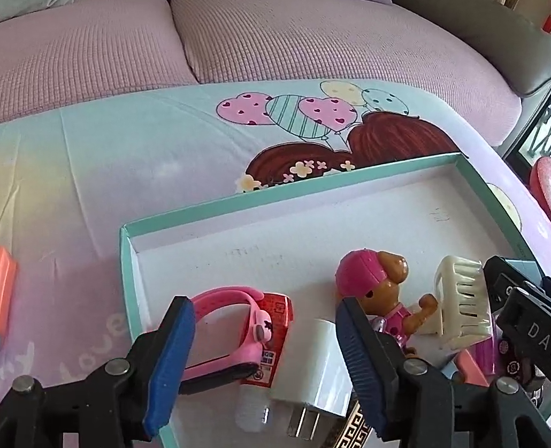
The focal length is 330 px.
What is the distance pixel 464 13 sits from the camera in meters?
0.695

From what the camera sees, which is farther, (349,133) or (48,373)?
(349,133)

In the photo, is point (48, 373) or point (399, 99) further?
point (399, 99)

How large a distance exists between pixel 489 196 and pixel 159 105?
0.325 metres

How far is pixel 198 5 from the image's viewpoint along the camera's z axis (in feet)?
1.855

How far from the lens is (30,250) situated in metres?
0.186

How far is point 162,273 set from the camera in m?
0.194

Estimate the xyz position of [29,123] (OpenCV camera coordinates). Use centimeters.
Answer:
(-25.2, -10.3, 25.7)

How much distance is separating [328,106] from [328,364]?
0.266 m

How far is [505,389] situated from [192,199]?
21.8cm

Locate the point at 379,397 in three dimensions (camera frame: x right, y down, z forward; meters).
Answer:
(0.027, 0.044, 0.072)

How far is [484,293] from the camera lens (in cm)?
16.7

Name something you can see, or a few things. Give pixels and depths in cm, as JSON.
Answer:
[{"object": "shallow teal-rimmed white box", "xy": [206, 210], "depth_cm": 19.7}, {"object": "pink watch", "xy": [227, 334], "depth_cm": 18.0}, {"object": "toy dog", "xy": [377, 286], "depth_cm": 17.3}, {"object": "small bottle", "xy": [270, 356], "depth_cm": 15.7}, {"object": "white charger", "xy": [318, 372], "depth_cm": 14.8}]

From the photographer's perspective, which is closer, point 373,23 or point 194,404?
point 194,404

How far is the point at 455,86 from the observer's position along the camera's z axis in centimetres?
53.1

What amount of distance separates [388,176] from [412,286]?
0.089m

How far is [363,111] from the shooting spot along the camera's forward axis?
0.335 meters

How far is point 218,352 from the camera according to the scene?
0.567 ft
